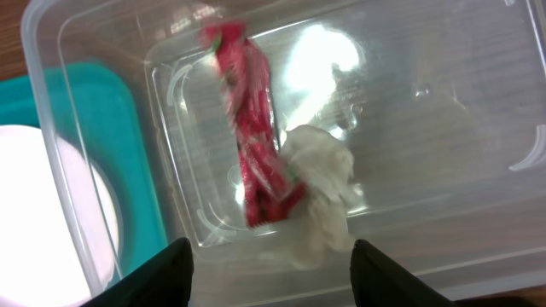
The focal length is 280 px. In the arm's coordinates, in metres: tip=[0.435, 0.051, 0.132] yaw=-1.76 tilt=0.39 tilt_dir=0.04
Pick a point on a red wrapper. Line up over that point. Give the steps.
Red wrapper: pixel (274, 188)
Spot straight below the gripper: (286, 188)
Error right in the image ≈ -0.010 m
Error up in the image ≈ 0.000 m
Image right, in the arm's axes = (cos(yaw), sin(yaw)) = (cos(-1.76), sin(-1.76)) = (-0.188, -0.982)
Image up, in the arm's axes = (-sin(yaw), cos(yaw)) = (0.982, -0.188)
Move = error right · image right + error up · image up = -0.010 · (-0.188, -0.982) + 0.000 · (0.982, -0.188) = (0.002, 0.010) m
Target = tip + move = (0.435, 0.051) + (0.002, 0.010) = (0.437, 0.061) m
Distance to move = √(0.002² + 0.010²) = 0.010 m
Already lined up (within 0.02 m)? 0.010 < 0.02, so yes
